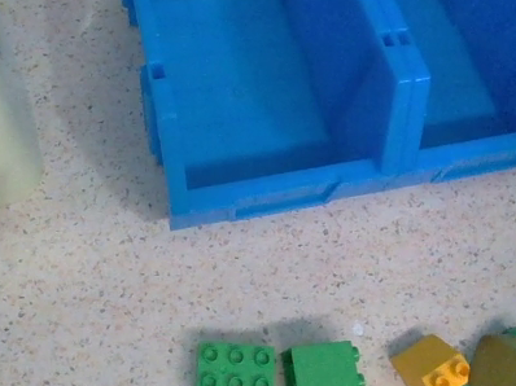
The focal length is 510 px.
To push the yellow brick at (x=432, y=368) off the nearer of the photo's left and right edges, which side of it do I poke, right or left? left
Which way should the blue tray at (x=359, y=29) slide to get farther from the centre of the photo, left or right? right
If the yellow brick at (x=432, y=368) were nudged toward the picture's centre line, which way would it travel, left or right? left
